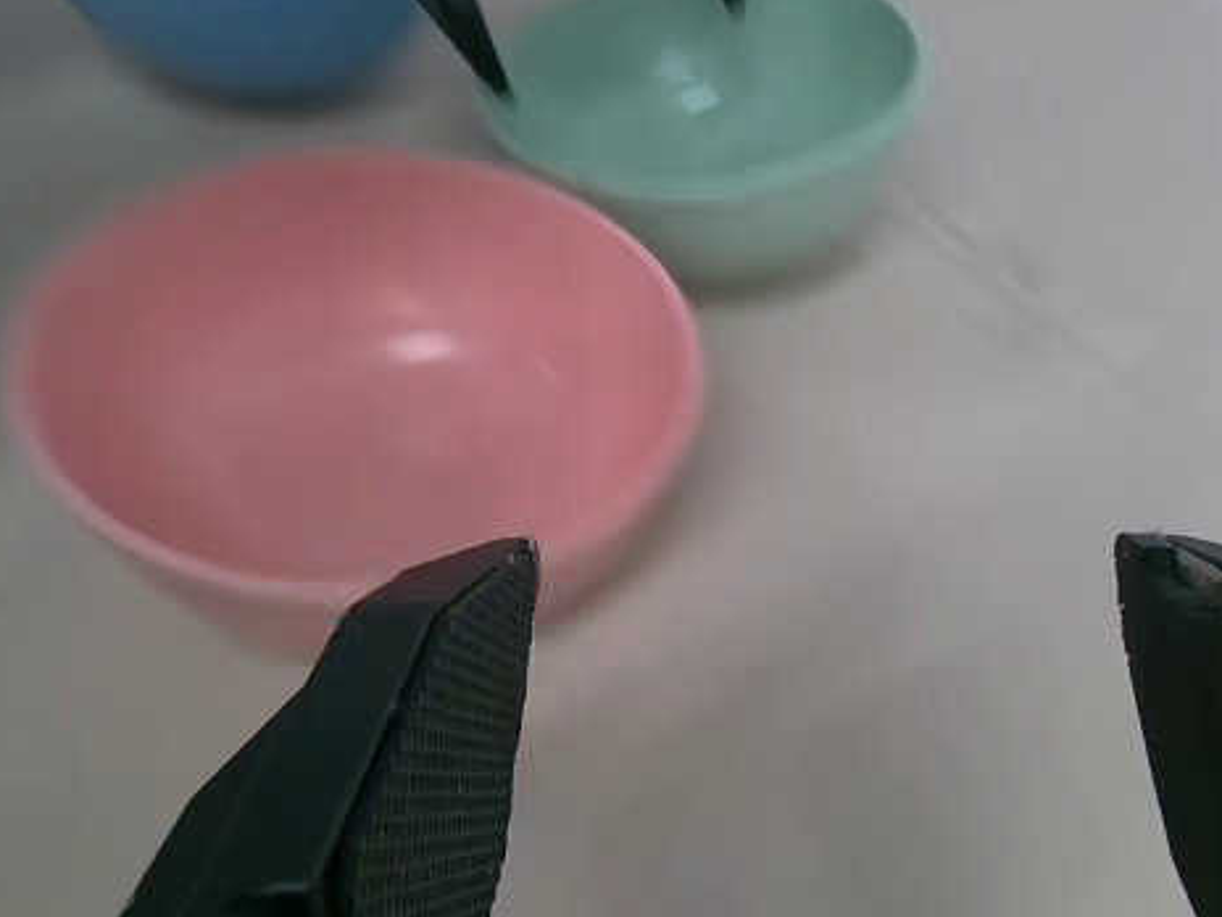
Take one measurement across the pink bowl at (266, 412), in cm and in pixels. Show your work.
Physical size ≈ 13.5 cm
Edge pixels: (29, 455), (698, 336)
Size in the image = √((698 - 29)² + (455 - 336)²) = 680 px
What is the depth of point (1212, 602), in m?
0.080
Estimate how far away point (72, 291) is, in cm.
21.1
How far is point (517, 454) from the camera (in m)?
0.271
